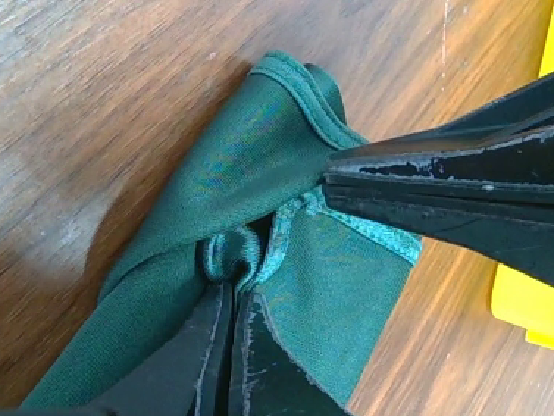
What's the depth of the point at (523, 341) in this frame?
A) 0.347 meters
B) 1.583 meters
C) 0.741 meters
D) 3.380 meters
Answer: A
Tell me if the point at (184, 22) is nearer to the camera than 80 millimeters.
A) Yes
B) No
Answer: B
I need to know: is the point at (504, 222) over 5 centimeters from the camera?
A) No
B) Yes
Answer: B
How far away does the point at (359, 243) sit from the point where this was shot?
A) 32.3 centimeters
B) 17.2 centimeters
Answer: B
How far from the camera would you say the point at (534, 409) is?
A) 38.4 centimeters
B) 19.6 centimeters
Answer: A
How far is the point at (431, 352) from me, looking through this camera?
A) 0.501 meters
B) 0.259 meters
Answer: B
